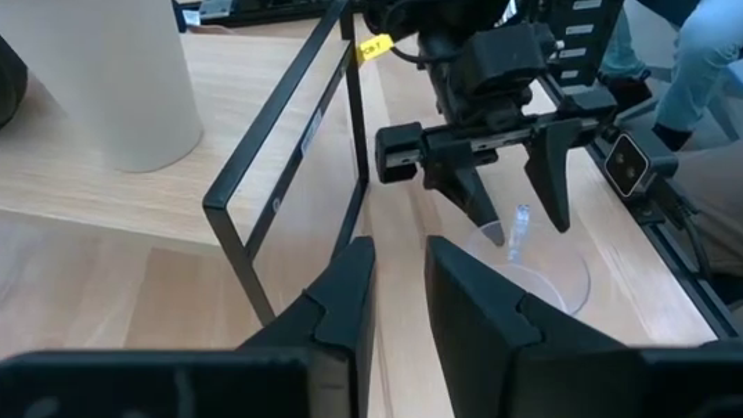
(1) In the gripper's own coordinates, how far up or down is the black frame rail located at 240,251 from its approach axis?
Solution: down 1.7 inches
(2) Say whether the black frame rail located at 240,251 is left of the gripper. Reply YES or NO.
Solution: YES
